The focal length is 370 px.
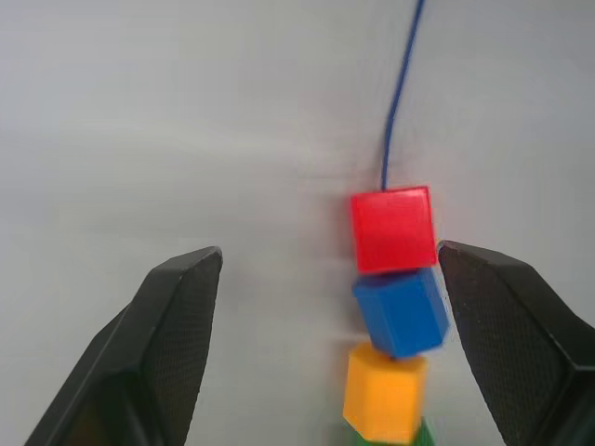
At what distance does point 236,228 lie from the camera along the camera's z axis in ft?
0.555

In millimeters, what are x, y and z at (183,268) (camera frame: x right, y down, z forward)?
(-24, 10, 76)

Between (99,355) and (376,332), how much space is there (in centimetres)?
10.7

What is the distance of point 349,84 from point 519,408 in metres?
0.133

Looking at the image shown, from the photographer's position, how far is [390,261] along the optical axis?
0.446 feet

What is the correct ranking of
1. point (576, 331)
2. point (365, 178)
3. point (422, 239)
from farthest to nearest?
point (365, 178)
point (422, 239)
point (576, 331)

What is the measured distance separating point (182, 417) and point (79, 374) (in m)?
0.022

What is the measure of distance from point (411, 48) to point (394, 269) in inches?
3.70

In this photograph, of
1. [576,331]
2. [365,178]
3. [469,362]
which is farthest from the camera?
[365,178]

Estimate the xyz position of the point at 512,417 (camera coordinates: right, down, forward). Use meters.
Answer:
(0.040, 0.037, 0.068)

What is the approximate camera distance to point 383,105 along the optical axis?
0.519ft

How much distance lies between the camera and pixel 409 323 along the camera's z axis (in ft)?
0.440

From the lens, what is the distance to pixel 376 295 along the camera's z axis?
13.5 centimetres

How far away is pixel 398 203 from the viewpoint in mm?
133

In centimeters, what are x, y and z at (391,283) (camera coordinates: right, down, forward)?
(3.4, 2.2, 13.4)

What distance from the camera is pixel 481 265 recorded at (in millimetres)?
81

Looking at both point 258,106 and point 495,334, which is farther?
point 258,106

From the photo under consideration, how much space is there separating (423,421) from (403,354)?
0.161 feet

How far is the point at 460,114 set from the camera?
0.516 feet

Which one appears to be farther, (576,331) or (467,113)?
(467,113)

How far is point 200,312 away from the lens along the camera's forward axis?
0.083 metres
